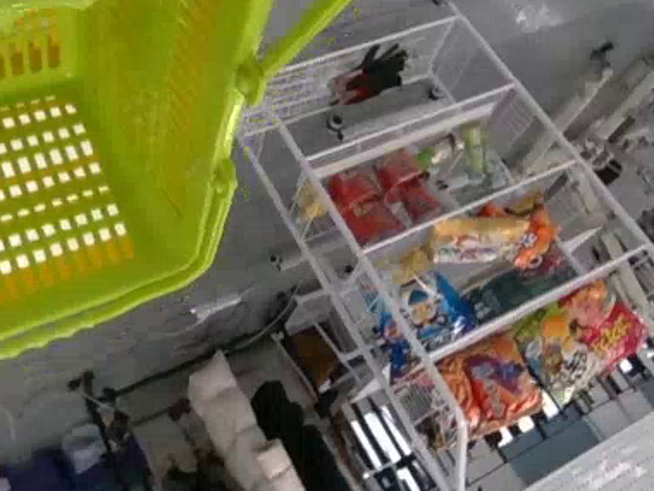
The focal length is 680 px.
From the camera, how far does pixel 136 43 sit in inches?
15.48

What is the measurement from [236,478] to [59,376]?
3.272 ft

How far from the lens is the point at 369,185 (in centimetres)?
179.6

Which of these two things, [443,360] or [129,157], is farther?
[443,360]

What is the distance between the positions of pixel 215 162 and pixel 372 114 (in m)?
2.110

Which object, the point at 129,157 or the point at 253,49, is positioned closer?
the point at 253,49

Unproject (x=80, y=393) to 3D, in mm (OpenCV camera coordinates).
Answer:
(-1293, 779, 3437)

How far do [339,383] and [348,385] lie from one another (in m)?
0.220

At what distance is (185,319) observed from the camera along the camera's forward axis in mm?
3316

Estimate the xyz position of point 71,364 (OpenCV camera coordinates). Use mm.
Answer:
(-1200, 561, 3074)

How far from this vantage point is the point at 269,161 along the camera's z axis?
7.835ft

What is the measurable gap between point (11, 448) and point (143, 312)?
1369 mm

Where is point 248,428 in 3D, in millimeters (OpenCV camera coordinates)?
(-384, 883, 3280)

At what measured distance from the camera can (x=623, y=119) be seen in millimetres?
3851

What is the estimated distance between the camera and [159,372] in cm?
377.9

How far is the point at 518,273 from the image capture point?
2.096 meters

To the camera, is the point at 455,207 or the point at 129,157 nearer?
the point at 129,157

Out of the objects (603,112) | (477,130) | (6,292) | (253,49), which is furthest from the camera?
(603,112)

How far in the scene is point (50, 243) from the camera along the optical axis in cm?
45.3

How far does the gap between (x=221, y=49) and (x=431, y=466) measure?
57.55 inches

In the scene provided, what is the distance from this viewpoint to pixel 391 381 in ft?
5.565

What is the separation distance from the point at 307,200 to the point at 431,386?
1.785 feet

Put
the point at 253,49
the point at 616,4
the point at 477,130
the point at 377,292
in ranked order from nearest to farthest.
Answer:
the point at 253,49 → the point at 377,292 → the point at 477,130 → the point at 616,4
